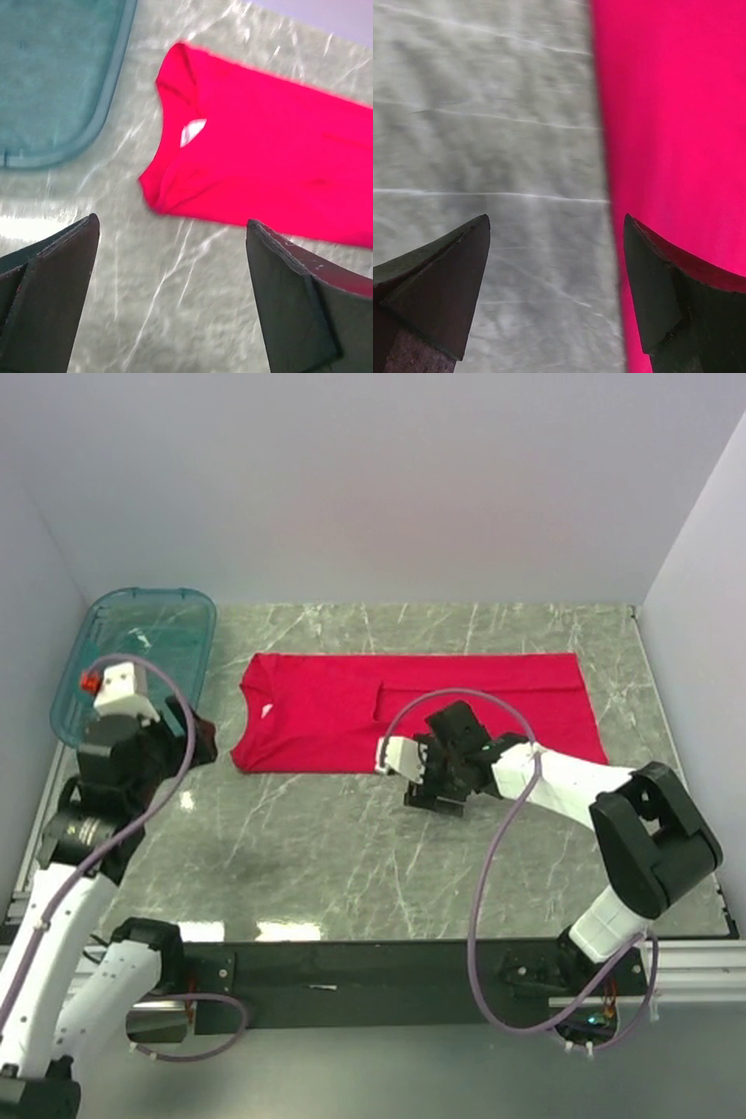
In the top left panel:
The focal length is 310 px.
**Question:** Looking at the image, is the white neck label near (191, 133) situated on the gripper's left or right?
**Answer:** Pretty sure it's right.

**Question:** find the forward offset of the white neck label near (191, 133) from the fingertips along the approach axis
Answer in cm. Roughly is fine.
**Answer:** 25 centimetres ahead.

